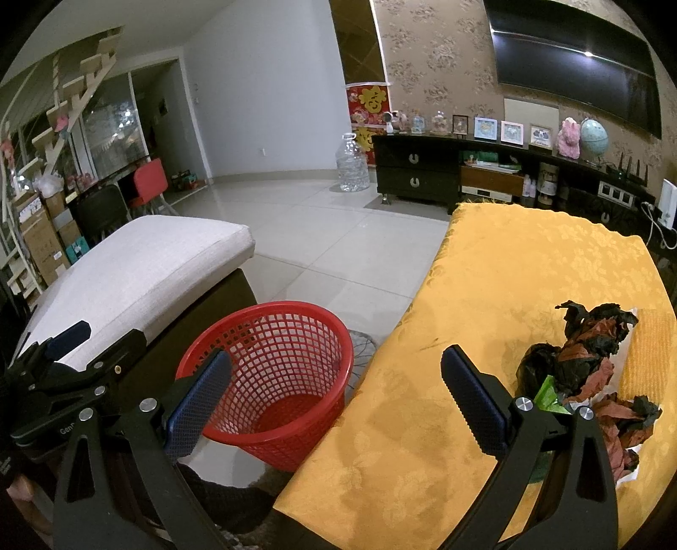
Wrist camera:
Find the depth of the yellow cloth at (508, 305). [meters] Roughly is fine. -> Roughly 0.28 m.
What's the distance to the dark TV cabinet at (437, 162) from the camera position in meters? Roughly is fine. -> Around 1.23 m.
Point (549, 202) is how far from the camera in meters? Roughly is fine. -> About 1.07 m.
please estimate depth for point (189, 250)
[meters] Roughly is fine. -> About 0.49 m from the camera.
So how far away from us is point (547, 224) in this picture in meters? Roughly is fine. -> It's 0.42 m away.
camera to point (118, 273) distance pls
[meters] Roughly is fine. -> Estimated at 0.46 m.
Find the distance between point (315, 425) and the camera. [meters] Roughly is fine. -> The camera is 0.20 m from point (315, 425).
